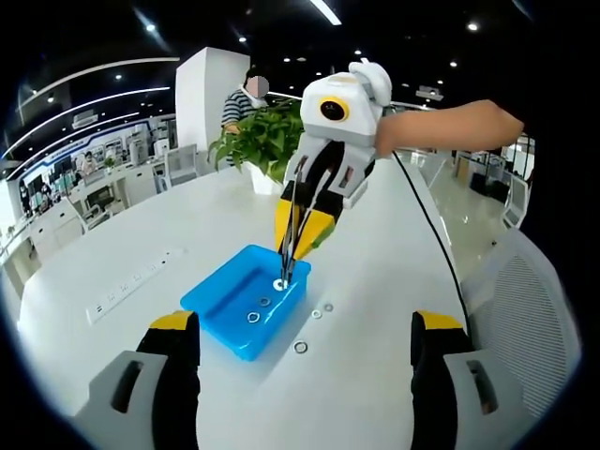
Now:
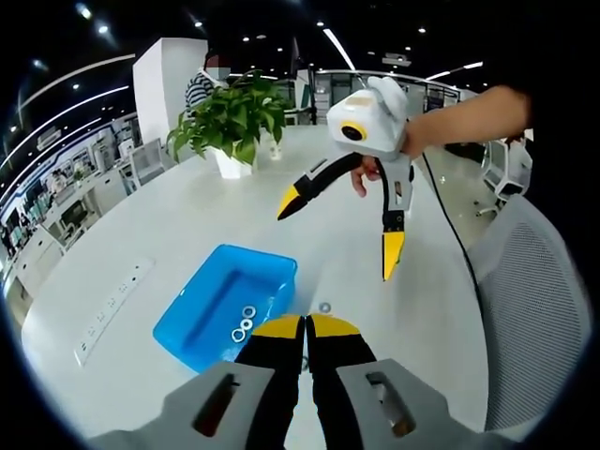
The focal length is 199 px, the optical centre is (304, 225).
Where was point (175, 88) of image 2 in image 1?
[215, 99]
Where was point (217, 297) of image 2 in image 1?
[239, 287]
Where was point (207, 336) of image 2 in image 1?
[224, 315]
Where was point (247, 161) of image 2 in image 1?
[279, 181]
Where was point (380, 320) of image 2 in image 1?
[372, 324]
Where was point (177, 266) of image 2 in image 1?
[206, 258]
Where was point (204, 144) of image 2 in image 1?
[242, 159]
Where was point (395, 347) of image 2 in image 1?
[382, 348]
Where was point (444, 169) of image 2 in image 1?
[468, 207]
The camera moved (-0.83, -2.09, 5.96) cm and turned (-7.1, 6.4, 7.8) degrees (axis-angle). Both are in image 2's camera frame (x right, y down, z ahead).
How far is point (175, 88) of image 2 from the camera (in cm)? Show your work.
Same point in image 1: (215, 99)
Lens distortion: too large to triangulate
Depth by eye ≈ 195.9 cm
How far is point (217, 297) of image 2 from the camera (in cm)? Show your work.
Same point in image 1: (239, 287)
Lens distortion: too large to triangulate
Depth by eye ≈ 24.9 cm
